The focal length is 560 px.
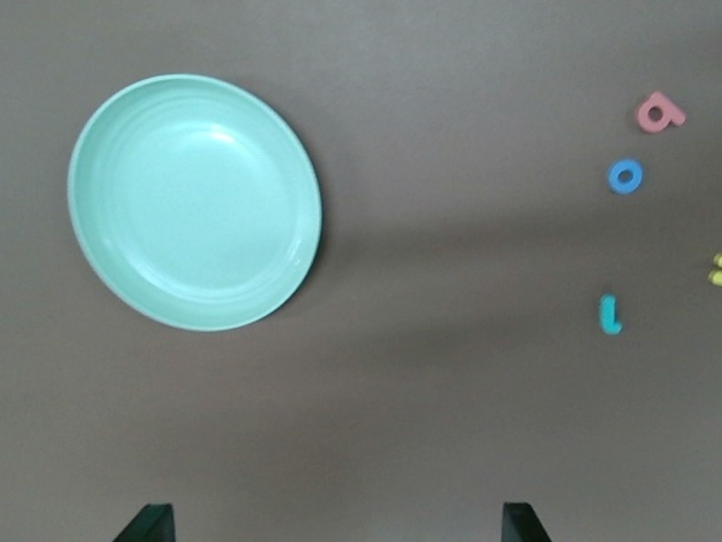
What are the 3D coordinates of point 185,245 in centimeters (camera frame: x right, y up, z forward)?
(-14.5, 2.1, 46.2)

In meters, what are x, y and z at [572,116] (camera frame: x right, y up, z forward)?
(0.159, 0.116, 0.419)

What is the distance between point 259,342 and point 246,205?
0.394ft

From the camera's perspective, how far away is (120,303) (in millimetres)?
485

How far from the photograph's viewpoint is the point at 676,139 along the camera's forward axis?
1.370 ft

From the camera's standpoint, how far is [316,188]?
419 mm

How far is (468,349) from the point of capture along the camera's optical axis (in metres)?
0.472

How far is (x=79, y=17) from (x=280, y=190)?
194 millimetres

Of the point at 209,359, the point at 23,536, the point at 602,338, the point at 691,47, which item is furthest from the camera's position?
the point at 23,536

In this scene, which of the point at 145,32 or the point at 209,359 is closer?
the point at 145,32

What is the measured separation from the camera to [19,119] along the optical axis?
45.0 cm

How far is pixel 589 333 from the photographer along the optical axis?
46.1cm

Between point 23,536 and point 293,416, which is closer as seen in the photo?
point 293,416

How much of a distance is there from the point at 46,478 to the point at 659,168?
621 mm

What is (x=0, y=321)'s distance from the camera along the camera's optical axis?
1.631 ft

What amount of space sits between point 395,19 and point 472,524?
1.467ft

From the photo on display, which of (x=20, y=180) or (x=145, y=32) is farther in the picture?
(x=20, y=180)

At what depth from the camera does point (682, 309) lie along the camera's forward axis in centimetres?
45.0

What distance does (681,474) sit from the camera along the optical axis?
488 millimetres

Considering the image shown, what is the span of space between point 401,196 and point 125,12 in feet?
0.808

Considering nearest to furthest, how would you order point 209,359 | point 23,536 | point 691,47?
point 691,47, point 209,359, point 23,536

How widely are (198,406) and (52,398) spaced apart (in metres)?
0.139

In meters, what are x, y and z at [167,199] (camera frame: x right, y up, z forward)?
(-0.156, 0.057, 0.454)
